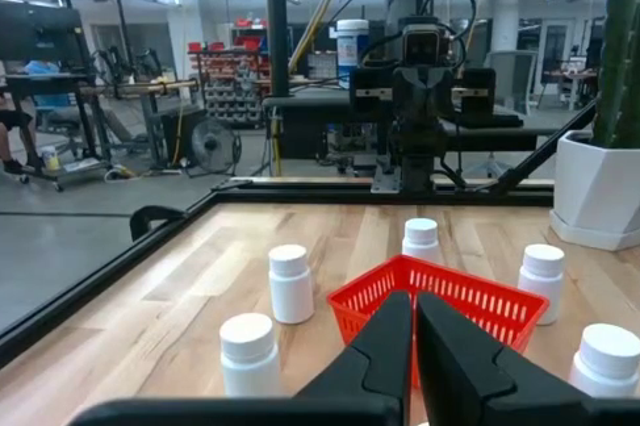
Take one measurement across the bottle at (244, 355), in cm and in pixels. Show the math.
Actual size ≈ 3.6 cm
Endpoints: (221, 357), (277, 354)
Size in pixels = √((277 - 221)² + (357 - 354)²) = 56 px
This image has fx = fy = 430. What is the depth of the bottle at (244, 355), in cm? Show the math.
Distance from the camera = focal length × actual size / size in pixels = 430 × 3.6 / 56 = 27.6 cm
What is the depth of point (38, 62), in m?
3.269
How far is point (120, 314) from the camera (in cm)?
36.7
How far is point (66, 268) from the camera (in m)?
2.080
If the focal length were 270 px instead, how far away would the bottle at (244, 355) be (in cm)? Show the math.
Distance from the camera = focal length × actual size / size in pixels = 270 × 3.6 / 56 = 17.4 cm
